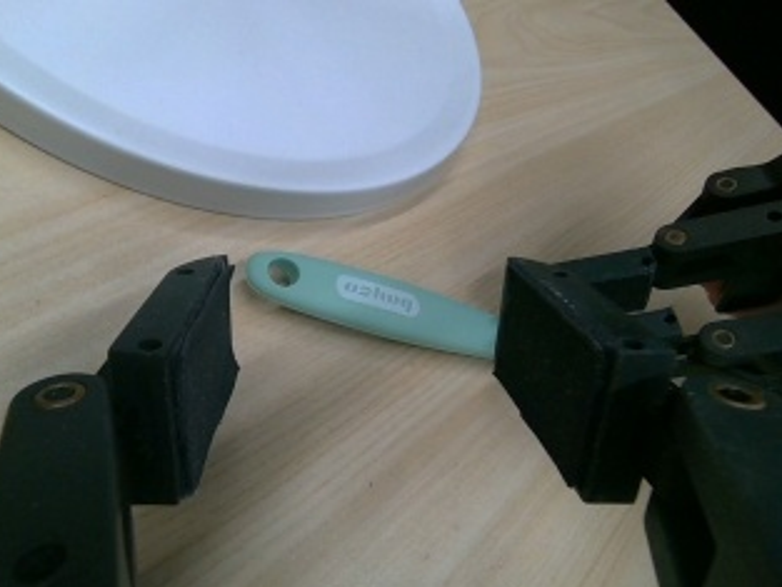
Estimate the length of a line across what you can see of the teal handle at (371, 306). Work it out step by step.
True size ≈ 1.5 cm
Edge pixels: (364, 331), (380, 276)
Apparent size = √((380 - 364)² + (331 - 276)²) = 57 px
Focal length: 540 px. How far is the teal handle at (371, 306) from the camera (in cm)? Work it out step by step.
Distance from the camera = focal length × true size / apparent size = 540 × 1.5 / 57 = 14.2 cm
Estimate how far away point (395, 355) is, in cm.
14.8
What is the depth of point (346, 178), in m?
0.155
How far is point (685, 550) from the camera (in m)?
0.065
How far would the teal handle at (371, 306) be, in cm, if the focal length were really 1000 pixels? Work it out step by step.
Distance from the camera = focal length × true size / apparent size = 1000 × 1.5 / 57 = 26.3 cm
